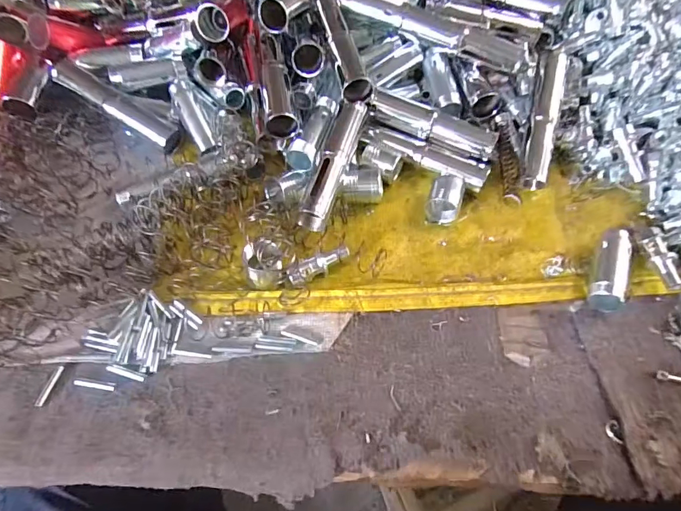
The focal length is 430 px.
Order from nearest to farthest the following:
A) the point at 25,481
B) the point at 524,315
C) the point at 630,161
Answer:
the point at 25,481
the point at 524,315
the point at 630,161

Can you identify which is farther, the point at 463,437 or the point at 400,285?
the point at 400,285

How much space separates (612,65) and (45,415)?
0.558 metres

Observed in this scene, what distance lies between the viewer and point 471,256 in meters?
0.359

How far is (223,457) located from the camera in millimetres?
276

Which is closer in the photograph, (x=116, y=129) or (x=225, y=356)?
(x=225, y=356)

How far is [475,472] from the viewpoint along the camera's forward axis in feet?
0.904

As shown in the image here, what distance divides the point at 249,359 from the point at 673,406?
0.981 ft

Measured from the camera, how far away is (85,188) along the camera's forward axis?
1.270 feet

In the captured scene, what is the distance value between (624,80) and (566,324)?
9.88 inches

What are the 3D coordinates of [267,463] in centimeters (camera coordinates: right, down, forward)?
(-4.7, 13.3, 27.5)

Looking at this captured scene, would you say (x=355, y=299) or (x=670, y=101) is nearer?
(x=355, y=299)

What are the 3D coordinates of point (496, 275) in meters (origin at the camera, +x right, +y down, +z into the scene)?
(0.129, 0.017, 0.351)

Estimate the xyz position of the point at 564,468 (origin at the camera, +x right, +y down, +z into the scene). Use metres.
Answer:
(0.144, 0.137, 0.272)

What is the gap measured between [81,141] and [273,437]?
325 mm

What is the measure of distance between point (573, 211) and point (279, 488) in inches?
13.28

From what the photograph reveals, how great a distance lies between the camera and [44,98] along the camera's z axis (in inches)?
15.97

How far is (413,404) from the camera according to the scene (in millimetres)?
296

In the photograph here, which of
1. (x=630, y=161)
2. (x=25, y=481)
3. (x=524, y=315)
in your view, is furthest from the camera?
(x=630, y=161)

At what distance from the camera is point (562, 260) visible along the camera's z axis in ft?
1.147

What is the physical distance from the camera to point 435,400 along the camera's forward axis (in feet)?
0.976

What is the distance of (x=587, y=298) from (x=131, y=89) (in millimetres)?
455

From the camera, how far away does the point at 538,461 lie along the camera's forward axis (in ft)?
0.903
